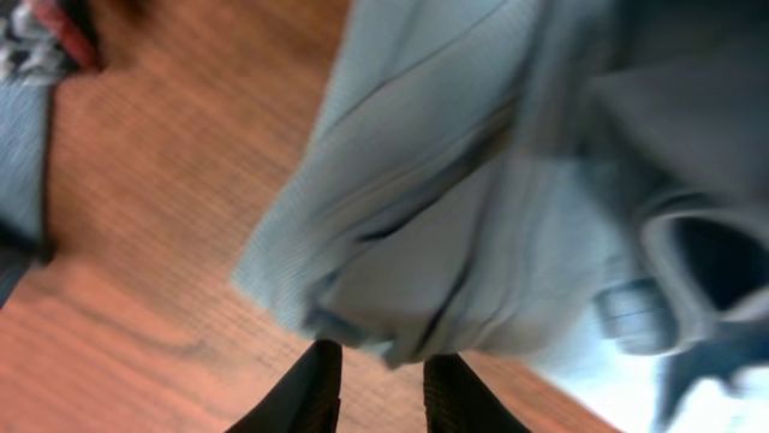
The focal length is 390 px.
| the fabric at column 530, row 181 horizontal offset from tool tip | Right by 3.3 centimetres |
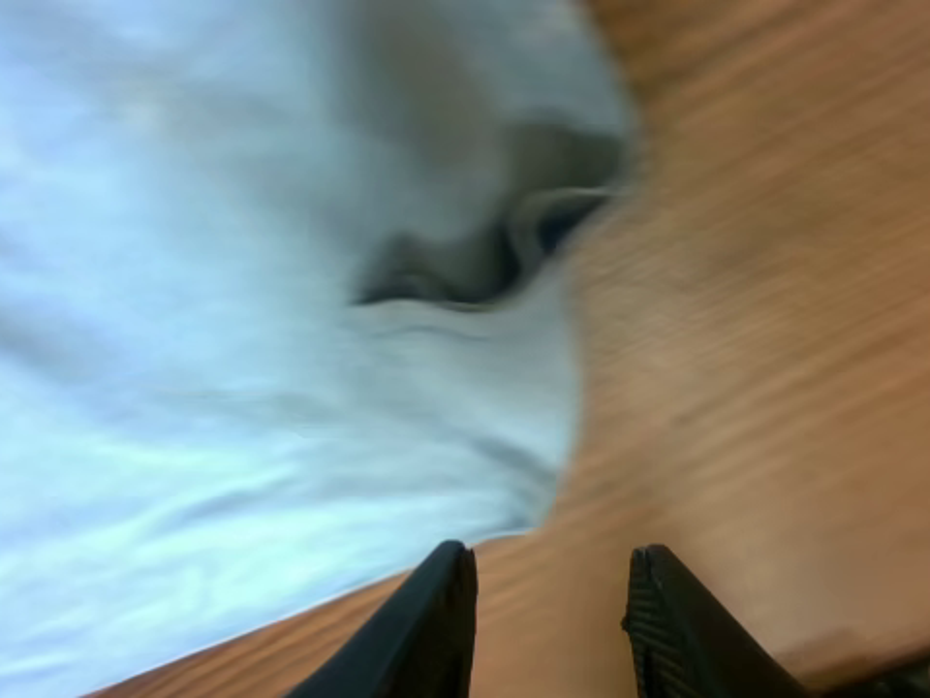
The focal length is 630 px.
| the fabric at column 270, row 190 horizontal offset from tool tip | Left by 6.2 centimetres |
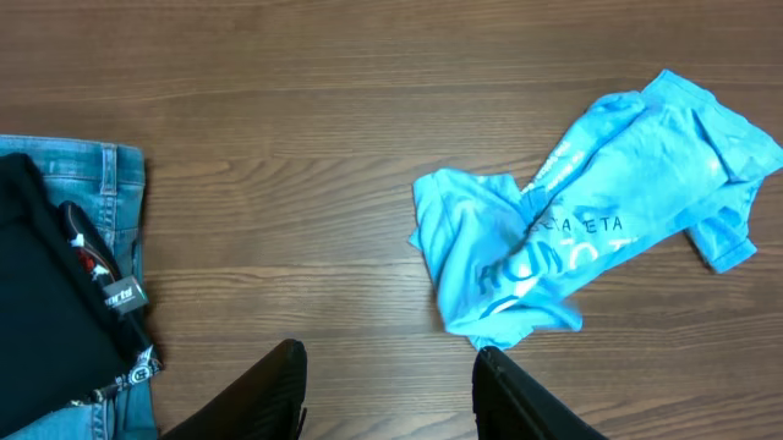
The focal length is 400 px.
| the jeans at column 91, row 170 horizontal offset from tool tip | Left by 28.8 centimetres |
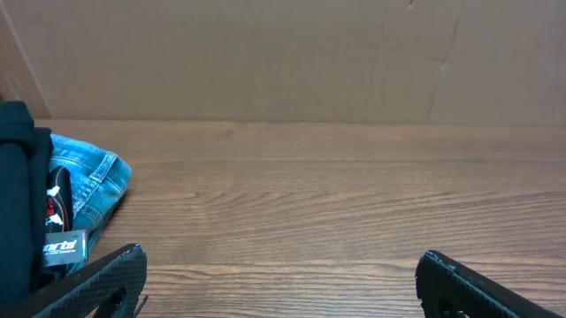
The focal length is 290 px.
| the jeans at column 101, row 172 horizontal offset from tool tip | Left by 20.9 centimetres |
